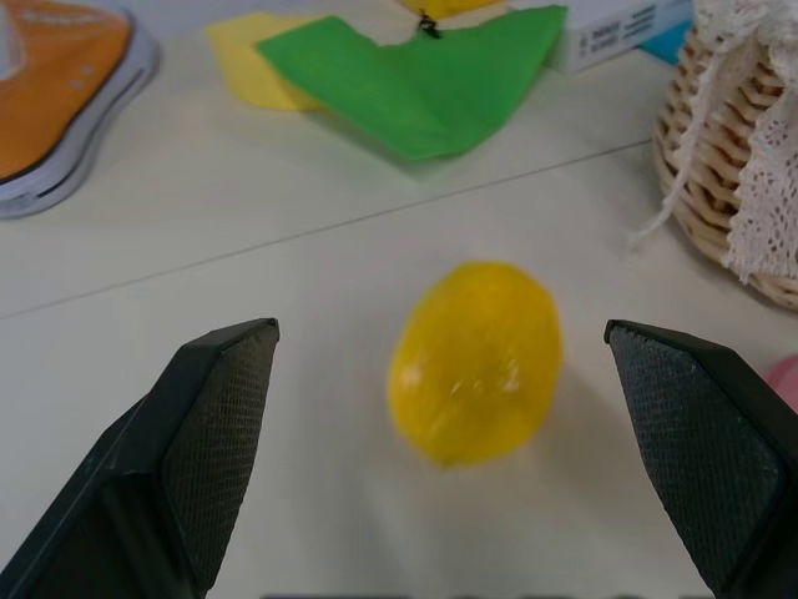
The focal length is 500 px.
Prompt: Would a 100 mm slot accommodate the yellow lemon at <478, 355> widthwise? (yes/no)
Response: yes

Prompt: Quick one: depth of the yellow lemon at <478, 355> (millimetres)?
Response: 149

